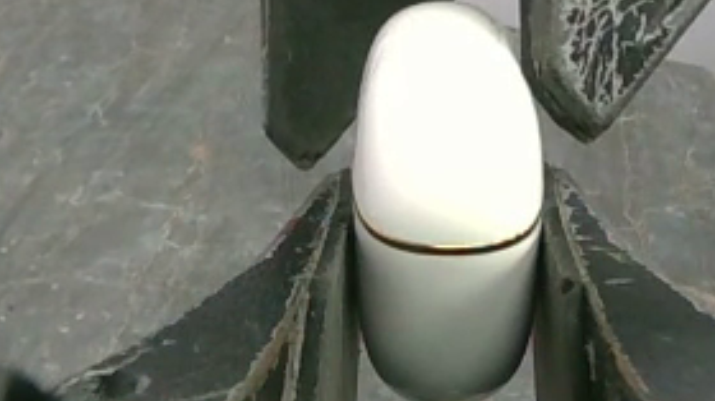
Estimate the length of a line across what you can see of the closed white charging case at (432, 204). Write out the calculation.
True size ≈ 2.2 cm
Edges: (353, 204), (542, 204)
Size in pixels = 542 - 353 = 189 px
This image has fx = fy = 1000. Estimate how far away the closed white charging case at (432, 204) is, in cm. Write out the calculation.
Distance = focal length * true size / size in pixels = 1000 * 2.2 / 189 = 11.6 cm
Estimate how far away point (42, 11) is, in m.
0.789
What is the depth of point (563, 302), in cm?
10.2
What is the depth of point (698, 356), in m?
0.084
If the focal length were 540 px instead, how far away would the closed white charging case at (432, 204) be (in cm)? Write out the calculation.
Distance = focal length * true size / size in pixels = 540 * 2.2 / 189 = 6.3 cm
